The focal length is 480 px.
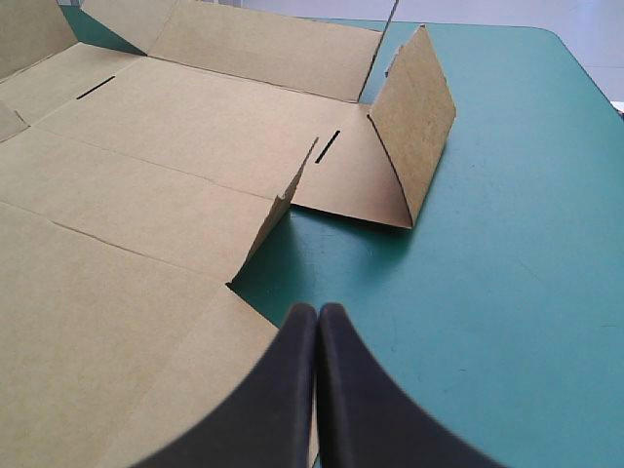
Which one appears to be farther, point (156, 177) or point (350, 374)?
point (156, 177)

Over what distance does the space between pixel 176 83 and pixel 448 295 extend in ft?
1.271

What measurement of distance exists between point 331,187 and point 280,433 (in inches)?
14.24

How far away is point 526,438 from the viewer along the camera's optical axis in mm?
266

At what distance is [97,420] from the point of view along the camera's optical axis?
263 millimetres

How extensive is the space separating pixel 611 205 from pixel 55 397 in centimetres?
44.1

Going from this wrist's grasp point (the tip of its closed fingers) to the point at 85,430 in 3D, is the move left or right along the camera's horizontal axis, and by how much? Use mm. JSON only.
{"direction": "left", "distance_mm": 121}

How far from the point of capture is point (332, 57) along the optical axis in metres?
0.546

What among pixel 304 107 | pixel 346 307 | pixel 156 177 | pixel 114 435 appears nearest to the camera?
pixel 114 435

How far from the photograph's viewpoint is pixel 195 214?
1.283ft

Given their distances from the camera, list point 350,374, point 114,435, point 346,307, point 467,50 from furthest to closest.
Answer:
point 467,50, point 346,307, point 114,435, point 350,374

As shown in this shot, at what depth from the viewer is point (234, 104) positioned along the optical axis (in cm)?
52.3

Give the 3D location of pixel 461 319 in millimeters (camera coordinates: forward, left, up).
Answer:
(323, -101, -72)

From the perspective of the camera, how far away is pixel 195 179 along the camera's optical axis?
425 millimetres

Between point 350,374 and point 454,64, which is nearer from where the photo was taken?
point 350,374

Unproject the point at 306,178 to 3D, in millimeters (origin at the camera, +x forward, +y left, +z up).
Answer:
(432, 4, 29)

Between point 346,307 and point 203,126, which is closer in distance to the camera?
point 346,307

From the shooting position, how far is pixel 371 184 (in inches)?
16.92

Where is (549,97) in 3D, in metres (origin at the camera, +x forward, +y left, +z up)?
(0.558, -0.274, 0.130)

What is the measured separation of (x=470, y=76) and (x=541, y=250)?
293 mm

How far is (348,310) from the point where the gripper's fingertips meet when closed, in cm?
20.7

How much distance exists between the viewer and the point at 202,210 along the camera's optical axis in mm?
396

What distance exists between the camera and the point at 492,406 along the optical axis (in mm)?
279

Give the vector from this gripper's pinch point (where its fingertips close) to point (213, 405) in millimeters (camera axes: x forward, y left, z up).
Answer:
(150, 56, -77)

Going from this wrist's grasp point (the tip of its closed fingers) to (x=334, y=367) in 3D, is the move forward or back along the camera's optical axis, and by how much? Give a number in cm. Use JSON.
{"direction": "back", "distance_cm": 3.4}

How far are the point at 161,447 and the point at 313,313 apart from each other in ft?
0.625

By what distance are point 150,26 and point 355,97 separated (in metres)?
0.268
